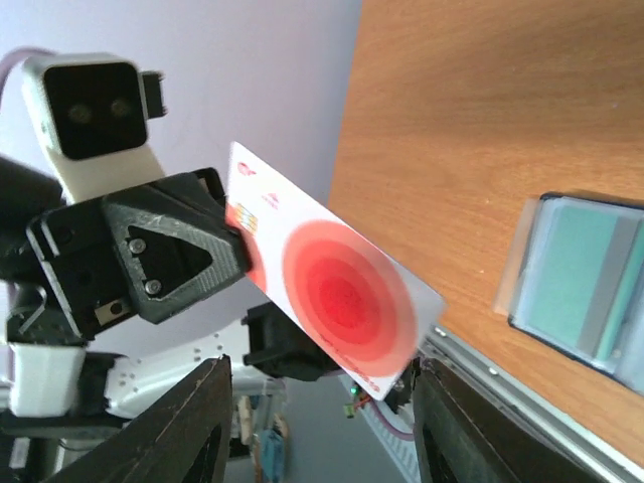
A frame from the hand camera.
fingertip-to-card seen at 367,311 lateral offset (millimetres): right 13
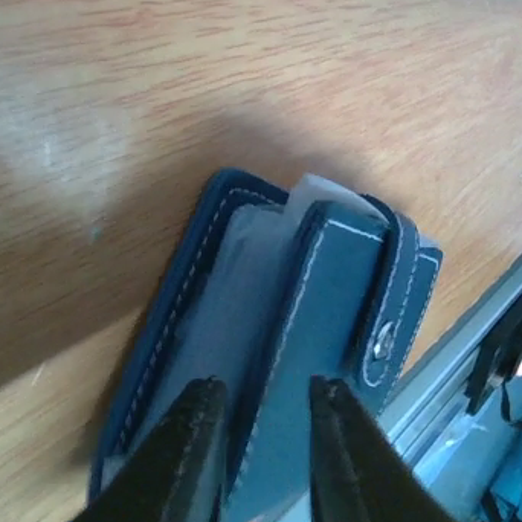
fingertip-to-card holder seen at 331,301 lateral offset (millimetres): right 11
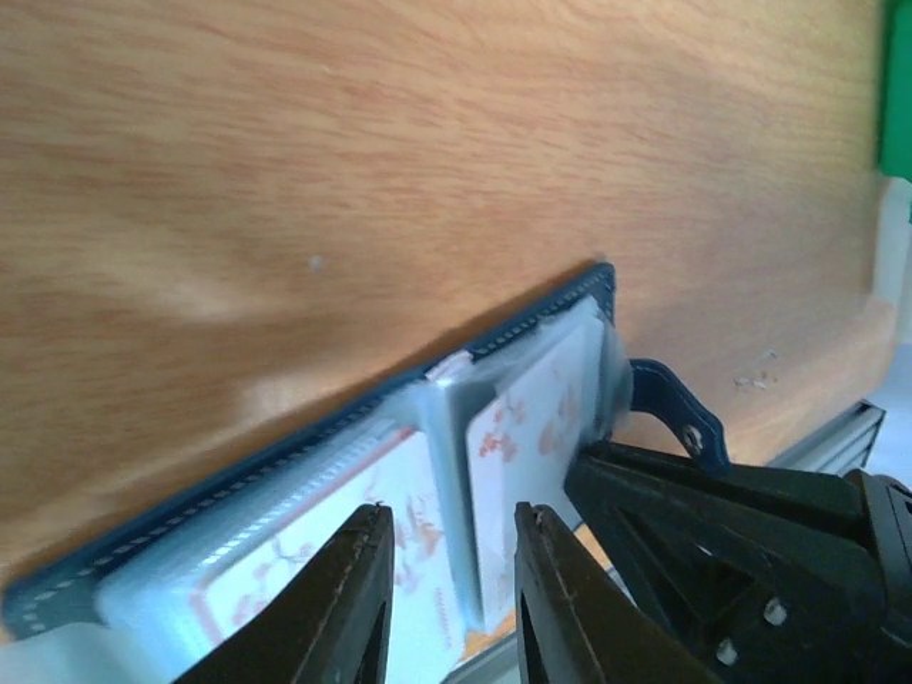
fingertip-to-card holder seen at 54,597 lateral offset (millimetres): left 67
